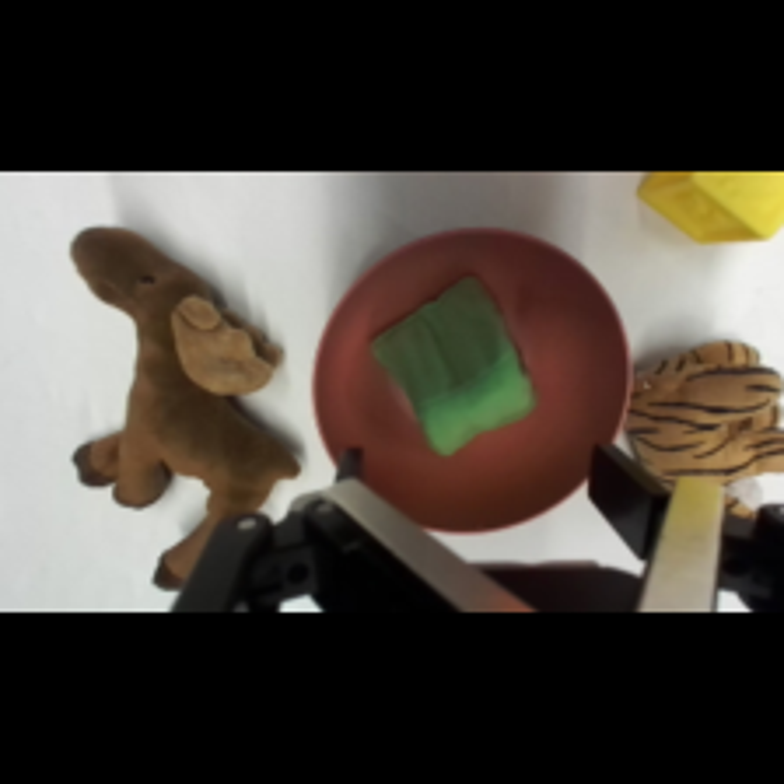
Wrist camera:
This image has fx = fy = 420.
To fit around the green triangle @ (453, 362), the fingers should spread 6.6 cm.
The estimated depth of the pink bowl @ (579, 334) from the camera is 25.0 cm.
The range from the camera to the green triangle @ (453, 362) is 24.1 cm.
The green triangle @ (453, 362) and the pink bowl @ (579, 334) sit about 7.8 cm from each other.
